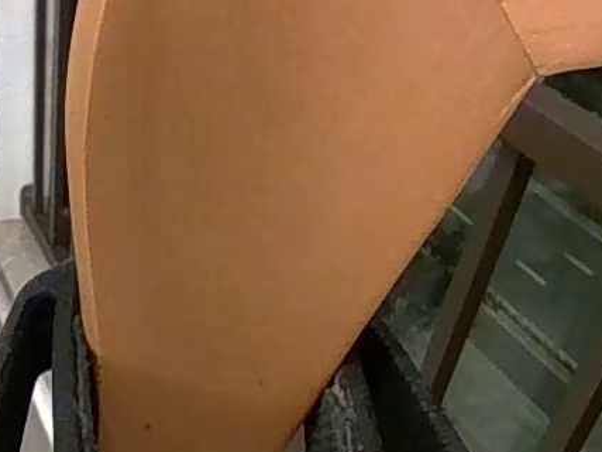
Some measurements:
<question>Find the distance between the spot at (13, 233) and the camera.</question>
<answer>Estimated at 1.76 m.</answer>
<question>What is the distance between the camera and the spot at (520, 404)?</question>
<answer>The depth is 0.69 m.</answer>
<question>I want to know how far the spot at (467, 252) is from the camera.</question>
<answer>That's 0.71 m.</answer>
<question>Give me the range from the camera to the spot at (13, 14).</question>
<answer>1.70 m.</answer>
<question>Can you tell how far the spot at (40, 170) is from the camera?</question>
<answer>I'd estimate 1.82 m.</answer>
<question>What's the camera depth reading for the spot at (27, 106)?</question>
<answer>It's 1.80 m away.</answer>
<question>What's the camera's distance to the spot at (44, 21)?</question>
<answer>The camera is 1.70 m from the spot at (44, 21).</answer>
